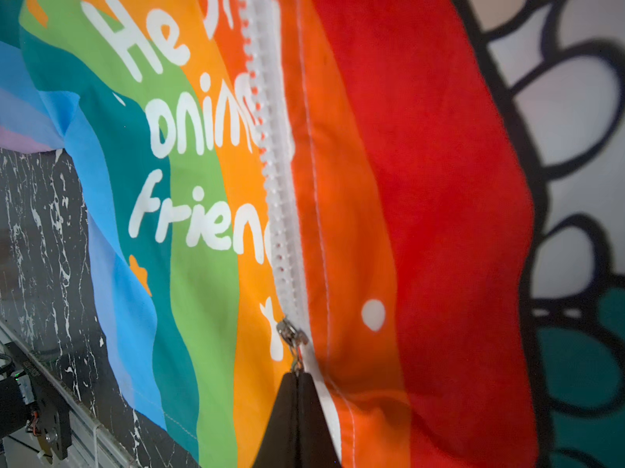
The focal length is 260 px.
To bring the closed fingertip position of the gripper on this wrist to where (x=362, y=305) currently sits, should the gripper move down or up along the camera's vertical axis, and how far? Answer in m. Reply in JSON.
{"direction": "up", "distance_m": 0.028}

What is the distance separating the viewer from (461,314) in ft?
0.27

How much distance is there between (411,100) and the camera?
2.84 inches

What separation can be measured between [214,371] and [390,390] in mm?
97

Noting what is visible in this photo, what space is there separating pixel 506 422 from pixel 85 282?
303mm

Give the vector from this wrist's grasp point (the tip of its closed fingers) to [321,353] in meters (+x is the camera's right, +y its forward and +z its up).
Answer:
(0.007, 0.007, 0.009)

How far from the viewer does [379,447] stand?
10.0 centimetres

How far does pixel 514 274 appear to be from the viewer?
0.07 m

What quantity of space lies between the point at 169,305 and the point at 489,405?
0.509 ft

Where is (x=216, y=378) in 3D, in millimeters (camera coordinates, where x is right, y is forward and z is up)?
(-55, 144, -76)

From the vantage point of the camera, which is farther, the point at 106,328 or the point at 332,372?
the point at 106,328

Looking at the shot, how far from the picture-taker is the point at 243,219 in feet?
0.38

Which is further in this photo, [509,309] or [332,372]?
[332,372]

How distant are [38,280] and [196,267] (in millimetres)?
306

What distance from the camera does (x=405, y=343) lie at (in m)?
0.09

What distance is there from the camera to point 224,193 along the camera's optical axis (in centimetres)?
11.9

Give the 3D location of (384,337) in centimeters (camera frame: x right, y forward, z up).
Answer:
(2.5, 9.3, -3.4)

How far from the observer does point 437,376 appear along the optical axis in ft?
0.29

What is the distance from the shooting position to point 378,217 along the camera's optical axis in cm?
8.3

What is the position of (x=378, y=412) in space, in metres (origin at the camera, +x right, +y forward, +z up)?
(0.024, 0.099, -0.063)

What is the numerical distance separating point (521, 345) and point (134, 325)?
211mm

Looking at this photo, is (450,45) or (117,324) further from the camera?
(117,324)

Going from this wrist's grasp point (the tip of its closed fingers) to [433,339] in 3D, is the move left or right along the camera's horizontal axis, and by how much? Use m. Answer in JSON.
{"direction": "right", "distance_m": 0.043}

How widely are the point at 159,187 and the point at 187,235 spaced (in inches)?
1.16

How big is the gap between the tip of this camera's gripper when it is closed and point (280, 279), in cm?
3.7

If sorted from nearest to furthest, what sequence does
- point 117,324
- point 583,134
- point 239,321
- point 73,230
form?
point 583,134
point 239,321
point 117,324
point 73,230

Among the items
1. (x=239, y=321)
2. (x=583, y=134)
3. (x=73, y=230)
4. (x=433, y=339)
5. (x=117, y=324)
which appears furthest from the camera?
(x=73, y=230)
